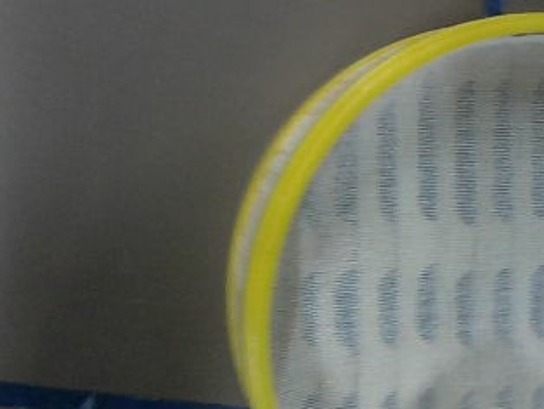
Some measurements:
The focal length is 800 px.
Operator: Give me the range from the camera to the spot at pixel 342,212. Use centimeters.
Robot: In this image, the depth of the spot at pixel 342,212 is roughly 29 centimeters.
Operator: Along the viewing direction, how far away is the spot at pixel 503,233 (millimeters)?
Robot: From where the picture was taken, the spot at pixel 503,233 is about 306 millimeters away.
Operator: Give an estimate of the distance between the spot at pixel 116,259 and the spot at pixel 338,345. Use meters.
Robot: A straight line from the spot at pixel 116,259 to the spot at pixel 338,345 would be 0.09 meters long.
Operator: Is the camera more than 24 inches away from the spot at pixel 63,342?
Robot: no
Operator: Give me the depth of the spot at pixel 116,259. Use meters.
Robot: The depth of the spot at pixel 116,259 is 0.32 meters.
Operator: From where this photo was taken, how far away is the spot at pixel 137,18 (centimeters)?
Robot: The spot at pixel 137,18 appears at a camera distance of 31 centimeters.
